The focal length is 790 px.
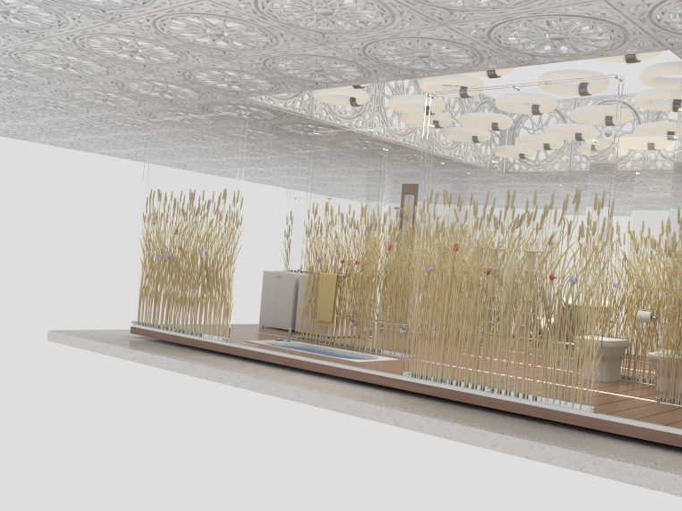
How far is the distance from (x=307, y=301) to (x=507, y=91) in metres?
4.07

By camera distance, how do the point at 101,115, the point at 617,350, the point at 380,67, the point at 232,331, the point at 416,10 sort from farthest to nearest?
the point at 101,115, the point at 232,331, the point at 617,350, the point at 380,67, the point at 416,10

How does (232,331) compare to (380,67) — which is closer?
(380,67)

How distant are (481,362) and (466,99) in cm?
229

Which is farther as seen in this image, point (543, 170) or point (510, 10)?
point (543, 170)

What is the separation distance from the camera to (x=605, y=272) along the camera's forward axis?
609cm

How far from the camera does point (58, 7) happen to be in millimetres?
6185

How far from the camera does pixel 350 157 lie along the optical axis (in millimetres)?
9435

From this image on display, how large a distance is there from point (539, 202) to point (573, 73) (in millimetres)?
2100

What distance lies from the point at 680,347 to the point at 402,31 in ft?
11.8

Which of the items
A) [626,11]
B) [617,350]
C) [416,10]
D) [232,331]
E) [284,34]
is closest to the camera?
[626,11]

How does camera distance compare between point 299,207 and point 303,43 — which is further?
point 299,207

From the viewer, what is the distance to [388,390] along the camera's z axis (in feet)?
24.2

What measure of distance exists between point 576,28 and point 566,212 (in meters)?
1.43

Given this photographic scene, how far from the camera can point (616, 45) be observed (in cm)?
595

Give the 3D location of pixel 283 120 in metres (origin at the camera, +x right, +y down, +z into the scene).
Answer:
(-0.75, -1.76, 10.31)

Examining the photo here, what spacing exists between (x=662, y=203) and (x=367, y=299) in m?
3.35

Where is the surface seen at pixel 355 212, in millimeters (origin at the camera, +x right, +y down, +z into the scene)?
(168, -505, 9329)

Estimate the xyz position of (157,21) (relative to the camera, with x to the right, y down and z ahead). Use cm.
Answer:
(-147, -187, 634)

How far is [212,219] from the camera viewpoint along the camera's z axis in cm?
910

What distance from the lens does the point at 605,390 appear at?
7.41m

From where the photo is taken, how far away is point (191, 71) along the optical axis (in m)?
7.98

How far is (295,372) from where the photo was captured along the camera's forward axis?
805 cm
